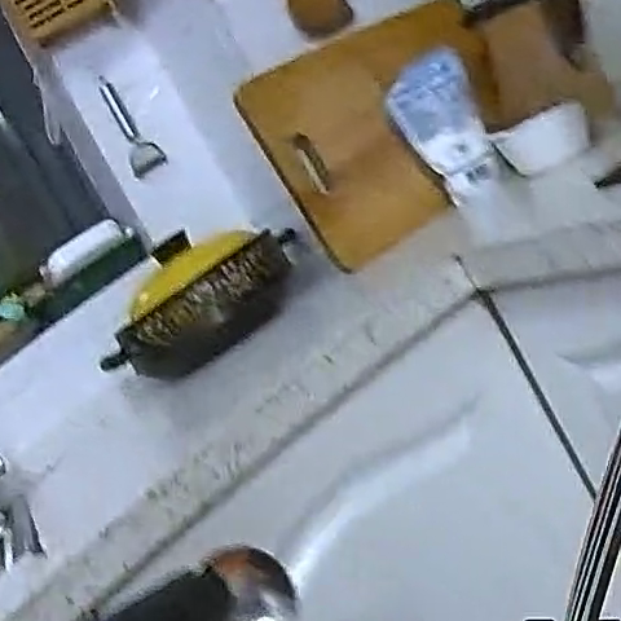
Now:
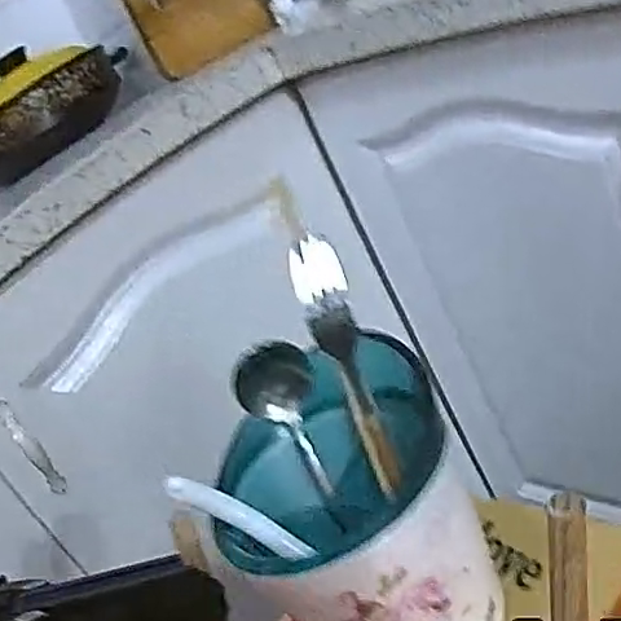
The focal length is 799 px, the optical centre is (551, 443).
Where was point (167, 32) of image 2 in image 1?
[336, 219]
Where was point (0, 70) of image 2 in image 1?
[161, 256]
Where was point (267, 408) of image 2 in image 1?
out of view
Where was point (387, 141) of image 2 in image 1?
[593, 357]
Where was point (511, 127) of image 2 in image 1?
out of view
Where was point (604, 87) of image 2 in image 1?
out of view
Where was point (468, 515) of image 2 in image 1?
out of view
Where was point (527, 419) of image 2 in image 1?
out of view
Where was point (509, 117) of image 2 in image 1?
out of view
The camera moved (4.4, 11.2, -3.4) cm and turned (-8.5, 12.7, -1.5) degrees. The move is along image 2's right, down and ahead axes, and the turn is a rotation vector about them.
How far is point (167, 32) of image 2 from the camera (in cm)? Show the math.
Same point in image 1: (336, 219)
Lens distortion: too large to triangulate
Depth by eye: about 83.5 cm
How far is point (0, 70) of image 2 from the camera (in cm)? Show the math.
Same point in image 1: (161, 256)
Lens distortion: too large to triangulate
Depth by eye: about 78.2 cm
